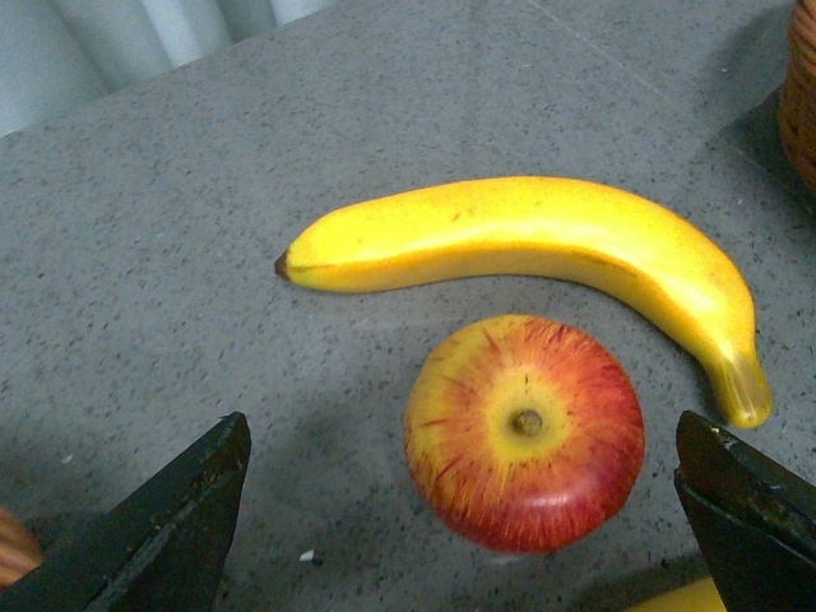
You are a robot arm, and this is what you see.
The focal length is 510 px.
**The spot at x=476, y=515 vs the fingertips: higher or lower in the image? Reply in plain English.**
In the image, the spot at x=476, y=515 appears lower than the fingertips.

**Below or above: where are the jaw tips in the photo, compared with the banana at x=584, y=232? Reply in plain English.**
In the photo, the jaw tips are below the banana at x=584, y=232.

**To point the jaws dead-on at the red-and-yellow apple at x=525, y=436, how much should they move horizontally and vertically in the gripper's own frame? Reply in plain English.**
It's 23 mm to the right and 26 mm down in the gripper's frame.

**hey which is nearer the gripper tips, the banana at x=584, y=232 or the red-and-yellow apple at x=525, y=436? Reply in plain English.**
the red-and-yellow apple

